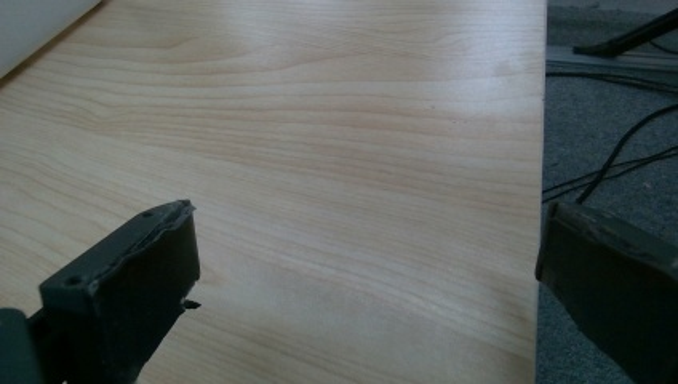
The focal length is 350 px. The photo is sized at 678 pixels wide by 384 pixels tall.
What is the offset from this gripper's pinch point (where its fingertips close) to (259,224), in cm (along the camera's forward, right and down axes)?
(1.8, -3.8, 0.6)

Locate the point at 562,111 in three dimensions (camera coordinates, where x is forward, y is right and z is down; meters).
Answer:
(1.010, 0.655, -0.235)

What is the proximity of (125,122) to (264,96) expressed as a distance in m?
0.072

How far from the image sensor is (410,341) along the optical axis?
0.102 m

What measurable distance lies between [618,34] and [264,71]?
4.846 ft

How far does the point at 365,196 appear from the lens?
133mm

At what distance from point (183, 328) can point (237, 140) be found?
0.082m

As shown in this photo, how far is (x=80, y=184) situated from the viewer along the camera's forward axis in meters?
0.154

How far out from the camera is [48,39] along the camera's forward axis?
0.225 m

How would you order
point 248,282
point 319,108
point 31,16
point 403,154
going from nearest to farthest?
1. point 248,282
2. point 403,154
3. point 319,108
4. point 31,16

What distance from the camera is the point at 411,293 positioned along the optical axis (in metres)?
0.110

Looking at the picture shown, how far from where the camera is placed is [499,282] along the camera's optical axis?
10.9 centimetres

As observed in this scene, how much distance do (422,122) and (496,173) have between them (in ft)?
0.125

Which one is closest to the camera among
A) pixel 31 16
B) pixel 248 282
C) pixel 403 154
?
pixel 248 282

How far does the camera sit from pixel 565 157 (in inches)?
36.20

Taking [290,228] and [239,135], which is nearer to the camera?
[290,228]

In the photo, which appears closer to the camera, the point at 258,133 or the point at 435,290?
the point at 435,290

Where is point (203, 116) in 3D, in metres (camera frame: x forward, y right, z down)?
(0.171, -0.066, -0.037)

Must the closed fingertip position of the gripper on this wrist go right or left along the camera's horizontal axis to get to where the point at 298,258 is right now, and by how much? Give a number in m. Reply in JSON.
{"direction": "left", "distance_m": 0.023}

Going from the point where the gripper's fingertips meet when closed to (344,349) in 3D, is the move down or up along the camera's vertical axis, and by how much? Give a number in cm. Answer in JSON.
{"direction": "down", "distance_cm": 4.0}

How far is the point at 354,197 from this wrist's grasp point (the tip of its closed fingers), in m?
0.021

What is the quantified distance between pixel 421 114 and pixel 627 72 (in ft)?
4.247

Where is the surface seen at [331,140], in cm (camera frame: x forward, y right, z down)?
(15.1, -0.3, -2.2)

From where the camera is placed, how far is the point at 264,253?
124 mm

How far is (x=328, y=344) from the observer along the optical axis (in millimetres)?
104

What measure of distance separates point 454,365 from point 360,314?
30 mm

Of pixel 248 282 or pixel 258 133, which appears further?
pixel 258 133
